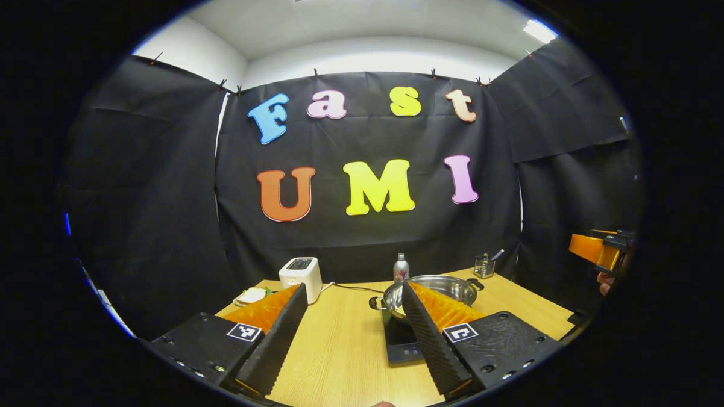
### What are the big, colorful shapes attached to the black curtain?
They are large letters spelling "Fast UMI".

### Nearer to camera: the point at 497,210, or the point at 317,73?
point at 497,210

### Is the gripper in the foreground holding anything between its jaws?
No, nothing

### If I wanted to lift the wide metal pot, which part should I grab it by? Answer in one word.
Handles

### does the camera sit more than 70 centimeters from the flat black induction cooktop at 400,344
no

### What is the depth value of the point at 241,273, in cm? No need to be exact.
84

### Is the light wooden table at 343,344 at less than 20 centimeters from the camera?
no

